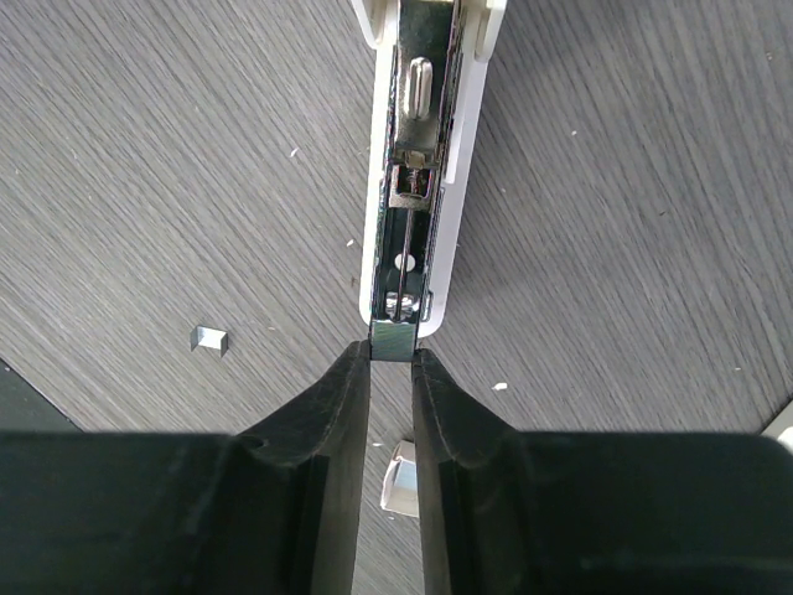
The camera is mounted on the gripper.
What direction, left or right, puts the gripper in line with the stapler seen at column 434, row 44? right
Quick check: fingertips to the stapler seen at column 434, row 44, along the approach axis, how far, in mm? roughly 25 millimetres
